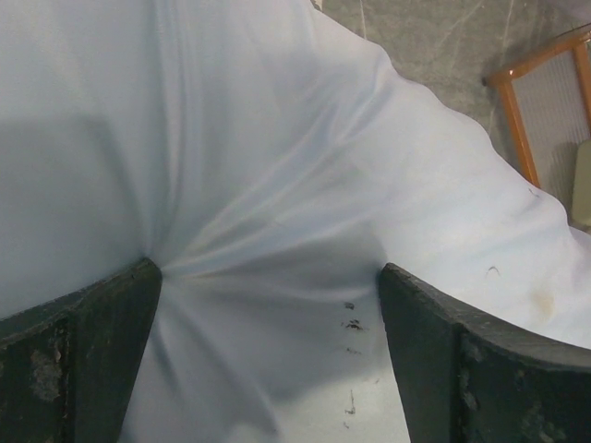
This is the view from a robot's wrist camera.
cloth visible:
yes
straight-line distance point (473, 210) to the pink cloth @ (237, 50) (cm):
not in this picture
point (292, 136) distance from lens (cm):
17
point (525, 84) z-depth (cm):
47
